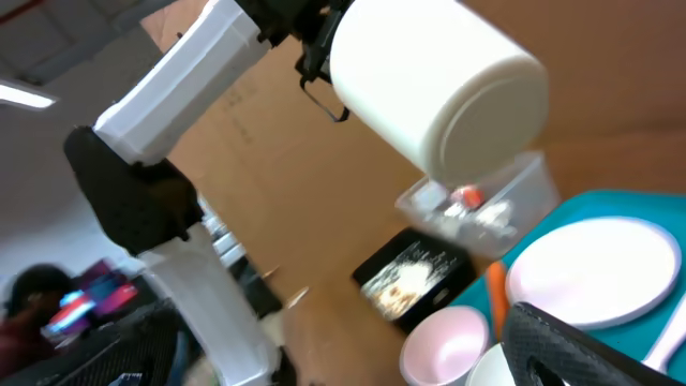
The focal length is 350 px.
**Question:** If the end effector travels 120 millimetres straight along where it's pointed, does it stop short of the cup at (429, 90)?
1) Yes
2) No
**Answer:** 2

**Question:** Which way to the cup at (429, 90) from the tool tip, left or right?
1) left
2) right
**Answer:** 2

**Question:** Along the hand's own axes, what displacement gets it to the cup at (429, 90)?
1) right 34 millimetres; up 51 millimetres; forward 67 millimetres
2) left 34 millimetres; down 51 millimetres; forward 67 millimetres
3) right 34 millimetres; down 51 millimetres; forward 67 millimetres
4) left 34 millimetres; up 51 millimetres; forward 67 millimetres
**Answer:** 1

